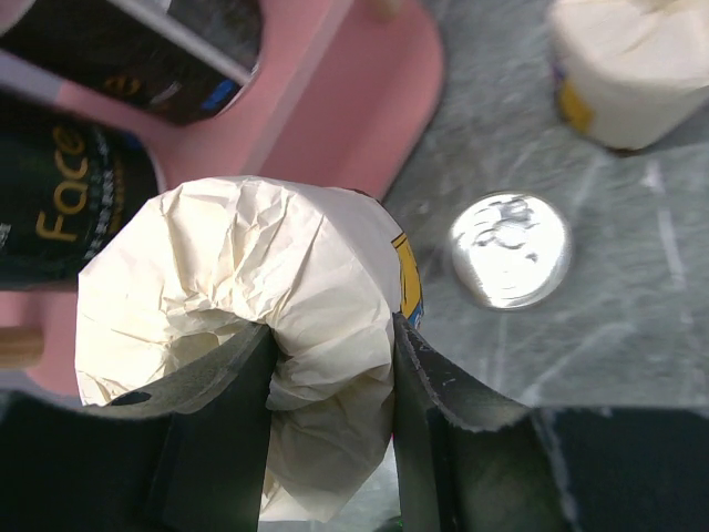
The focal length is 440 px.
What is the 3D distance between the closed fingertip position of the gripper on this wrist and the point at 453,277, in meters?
0.248

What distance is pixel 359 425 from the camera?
0.124 m

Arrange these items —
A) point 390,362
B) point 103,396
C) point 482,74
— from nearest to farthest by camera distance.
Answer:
1. point 390,362
2. point 103,396
3. point 482,74

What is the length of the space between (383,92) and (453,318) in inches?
8.30

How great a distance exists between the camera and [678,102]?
246mm

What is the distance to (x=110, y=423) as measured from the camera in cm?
4.2

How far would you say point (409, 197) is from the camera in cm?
40.0

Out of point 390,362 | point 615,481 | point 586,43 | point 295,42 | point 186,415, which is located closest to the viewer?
point 615,481

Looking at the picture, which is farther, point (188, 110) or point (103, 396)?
point (188, 110)

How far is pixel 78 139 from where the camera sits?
0.686 ft

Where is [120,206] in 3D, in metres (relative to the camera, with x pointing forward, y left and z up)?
(0.224, 0.121, 0.032)

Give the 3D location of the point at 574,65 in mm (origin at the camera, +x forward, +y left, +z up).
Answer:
(264, -136, 125)

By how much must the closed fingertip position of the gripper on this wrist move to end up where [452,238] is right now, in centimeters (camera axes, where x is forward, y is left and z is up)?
(12.2, -6.8, 3.6)

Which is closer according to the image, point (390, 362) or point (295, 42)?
point (390, 362)

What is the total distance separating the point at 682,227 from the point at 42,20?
1.296 feet

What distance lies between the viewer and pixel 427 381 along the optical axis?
8.7 cm

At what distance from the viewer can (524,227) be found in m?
0.256

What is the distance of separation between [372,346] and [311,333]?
0.017m

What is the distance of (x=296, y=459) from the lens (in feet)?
0.406

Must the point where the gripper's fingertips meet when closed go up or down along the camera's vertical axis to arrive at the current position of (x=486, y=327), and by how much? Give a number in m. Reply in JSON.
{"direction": "down", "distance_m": 0.032}

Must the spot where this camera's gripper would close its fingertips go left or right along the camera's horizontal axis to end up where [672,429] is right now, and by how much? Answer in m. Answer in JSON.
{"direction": "right", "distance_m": 0.030}

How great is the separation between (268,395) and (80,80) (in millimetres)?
183

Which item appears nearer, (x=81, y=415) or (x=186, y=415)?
(x=81, y=415)

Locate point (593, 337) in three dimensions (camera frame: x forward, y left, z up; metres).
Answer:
(0.332, -0.185, -0.053)

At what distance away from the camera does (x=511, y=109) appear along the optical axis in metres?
0.370

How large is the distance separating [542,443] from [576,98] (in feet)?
1.062

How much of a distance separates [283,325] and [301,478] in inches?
1.82
